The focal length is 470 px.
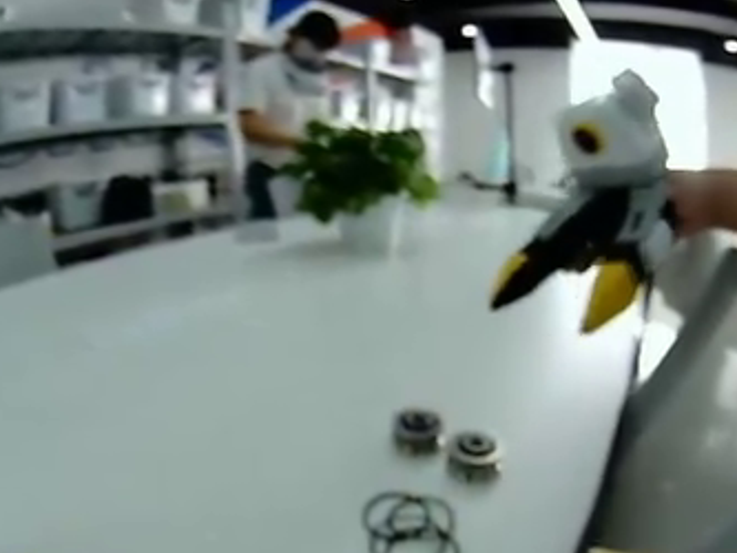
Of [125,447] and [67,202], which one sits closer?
[125,447]

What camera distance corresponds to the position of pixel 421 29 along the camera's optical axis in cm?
478.2

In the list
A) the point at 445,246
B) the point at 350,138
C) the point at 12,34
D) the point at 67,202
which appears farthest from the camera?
the point at 67,202

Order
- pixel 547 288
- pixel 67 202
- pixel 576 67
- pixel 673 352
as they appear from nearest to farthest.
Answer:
pixel 673 352
pixel 547 288
pixel 67 202
pixel 576 67

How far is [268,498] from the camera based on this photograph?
0.946 feet

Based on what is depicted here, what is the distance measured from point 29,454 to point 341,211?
2.708 feet

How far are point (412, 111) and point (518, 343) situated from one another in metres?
4.51

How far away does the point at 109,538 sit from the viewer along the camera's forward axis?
9.19 inches

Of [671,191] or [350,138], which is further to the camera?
[350,138]

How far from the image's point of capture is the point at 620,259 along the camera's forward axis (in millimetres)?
268

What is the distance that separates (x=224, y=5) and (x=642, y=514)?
3.10m

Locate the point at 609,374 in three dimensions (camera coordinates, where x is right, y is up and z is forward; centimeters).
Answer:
(27.7, -10.0, 47.7)

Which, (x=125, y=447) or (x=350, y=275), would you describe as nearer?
(x=125, y=447)

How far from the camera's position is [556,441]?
356 mm

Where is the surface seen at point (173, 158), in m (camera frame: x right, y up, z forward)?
(-1.284, 0.841, 2.937)

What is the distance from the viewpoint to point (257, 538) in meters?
0.25

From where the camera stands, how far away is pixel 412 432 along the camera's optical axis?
0.34 metres

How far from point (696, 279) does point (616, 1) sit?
167.31 inches

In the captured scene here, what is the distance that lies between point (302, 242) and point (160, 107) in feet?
5.33

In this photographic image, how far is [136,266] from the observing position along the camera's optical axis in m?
1.01

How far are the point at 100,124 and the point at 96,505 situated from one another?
2.21m

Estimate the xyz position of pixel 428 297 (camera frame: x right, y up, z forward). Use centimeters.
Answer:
(9.5, -3.2, 74.2)

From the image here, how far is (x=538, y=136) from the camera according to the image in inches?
204.05
